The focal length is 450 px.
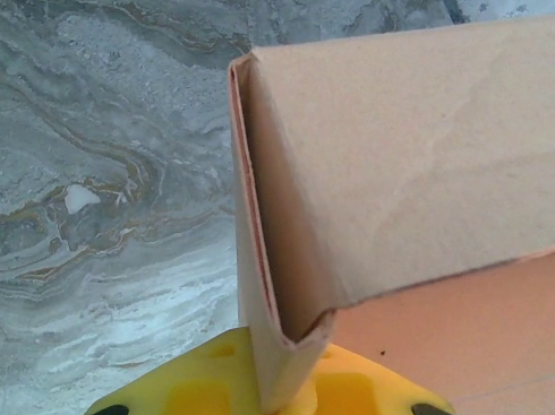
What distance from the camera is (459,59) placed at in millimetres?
63

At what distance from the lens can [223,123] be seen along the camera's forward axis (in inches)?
14.38

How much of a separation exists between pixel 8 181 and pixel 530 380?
277mm

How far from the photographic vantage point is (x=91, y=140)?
0.969 ft

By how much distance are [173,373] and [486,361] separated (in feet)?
0.348

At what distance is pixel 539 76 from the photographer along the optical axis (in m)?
0.063

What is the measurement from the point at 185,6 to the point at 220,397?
359 mm

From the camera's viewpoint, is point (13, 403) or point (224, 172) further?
point (224, 172)

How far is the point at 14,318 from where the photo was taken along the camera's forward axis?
0.250 meters

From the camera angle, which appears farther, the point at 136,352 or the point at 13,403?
the point at 136,352

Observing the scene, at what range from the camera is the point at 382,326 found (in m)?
0.142

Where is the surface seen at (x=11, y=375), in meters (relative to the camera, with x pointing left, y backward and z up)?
(0.150, -0.245, -0.095)

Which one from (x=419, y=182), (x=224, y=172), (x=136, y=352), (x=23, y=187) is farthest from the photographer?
(x=224, y=172)

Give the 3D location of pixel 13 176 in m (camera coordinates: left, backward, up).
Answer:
(0.161, -0.262, 0.019)

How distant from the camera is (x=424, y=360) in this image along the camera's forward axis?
0.138 metres

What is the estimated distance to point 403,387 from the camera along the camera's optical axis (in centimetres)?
6.8

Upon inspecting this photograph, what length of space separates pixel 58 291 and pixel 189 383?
0.232 meters
